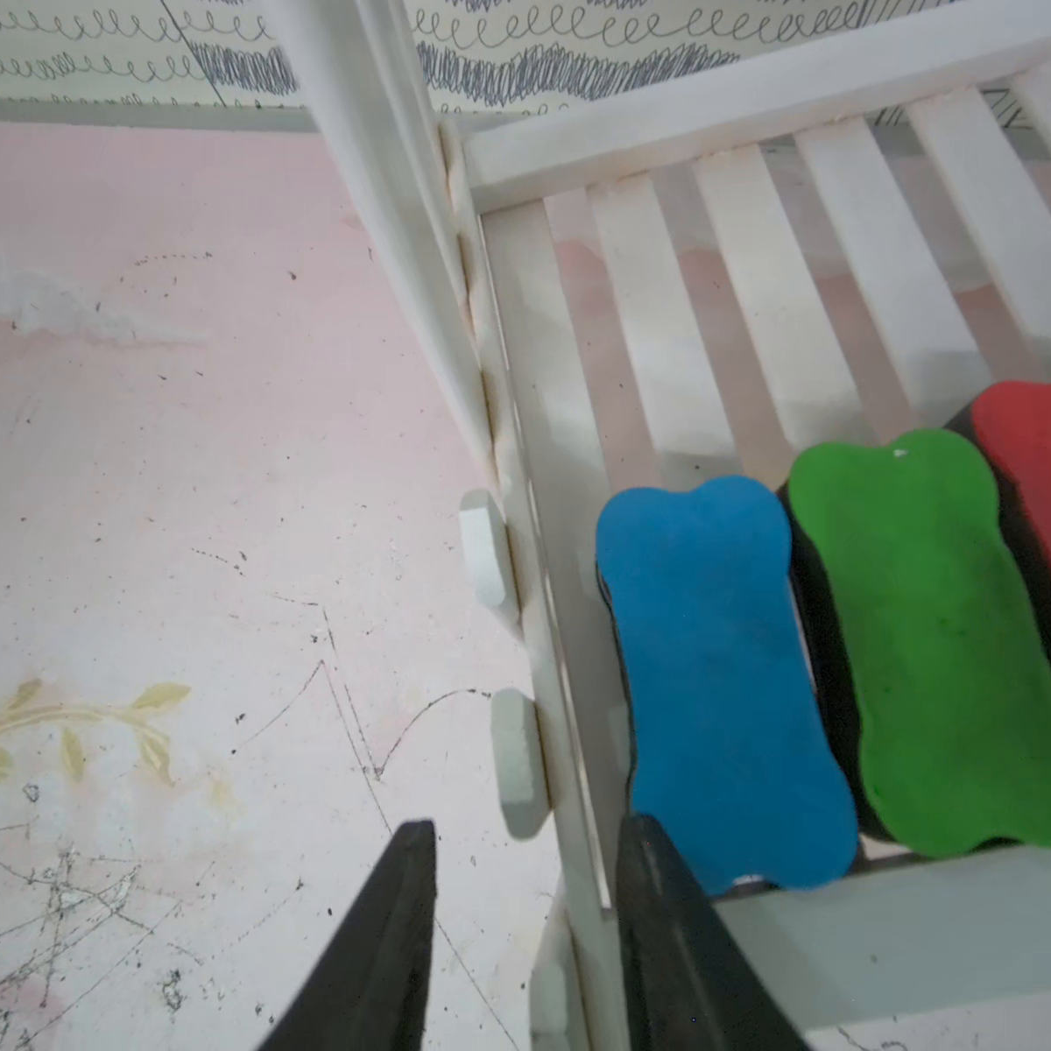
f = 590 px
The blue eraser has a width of 0.033 m.
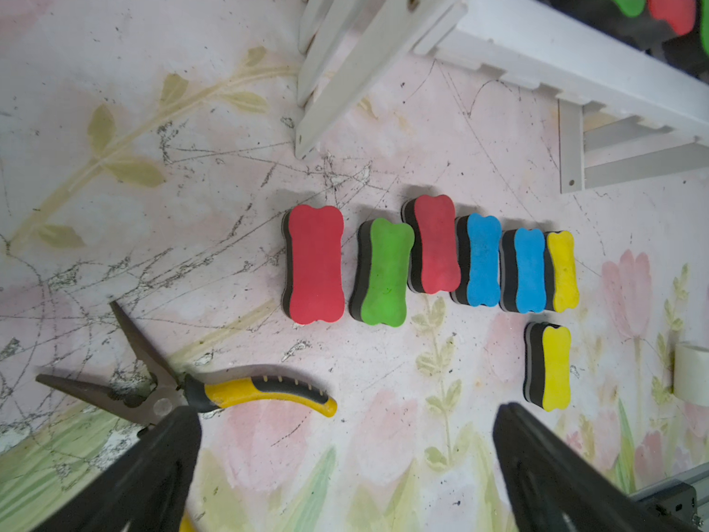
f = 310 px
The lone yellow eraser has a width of 0.041 m.
